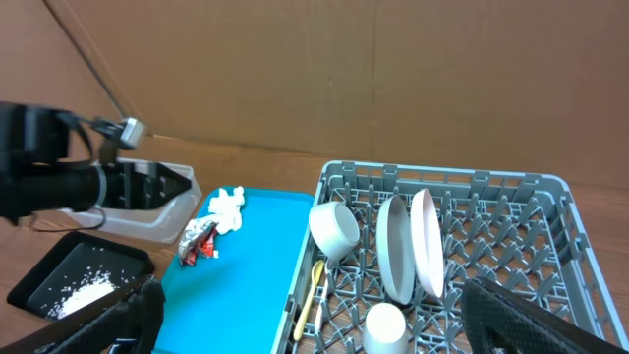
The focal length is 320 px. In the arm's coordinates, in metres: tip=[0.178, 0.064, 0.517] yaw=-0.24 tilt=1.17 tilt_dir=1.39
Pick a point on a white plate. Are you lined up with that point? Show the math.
White plate: at (389, 231)
Going straight down, the gripper lands: below the image
Gap right in the image ≈ 0.078 m
Gap up in the image ≈ 0.245 m
Image right, in the arm's axes = (cos(yaw), sin(yaw)) = (cos(-0.24), sin(-0.24)) = (0.971, -0.238)
Image up, in the arm's axes = (-sin(yaw), cos(yaw)) = (0.238, 0.971)
Move = gap right × image right + gap up × image up = 0.078 × (0.971, -0.238) + 0.245 × (0.238, 0.971) = (0.134, 0.219) m
New position = tip + move = (0.178, 0.064) + (0.134, 0.219) = (0.312, 0.283) m
Length of the move = √(0.134² + 0.219²) = 0.257 m
Lined up (within 0.02 m)? 0.257 ≥ 0.02, so no
